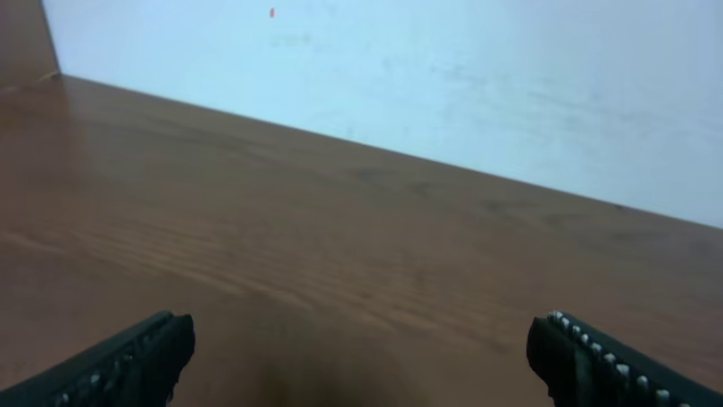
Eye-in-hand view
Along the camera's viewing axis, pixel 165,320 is 0.089 meters out.
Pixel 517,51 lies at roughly 0.512 meters from the camera.
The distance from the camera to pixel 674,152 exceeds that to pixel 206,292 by 0.249 meters.
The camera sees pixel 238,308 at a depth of 0.312 meters.
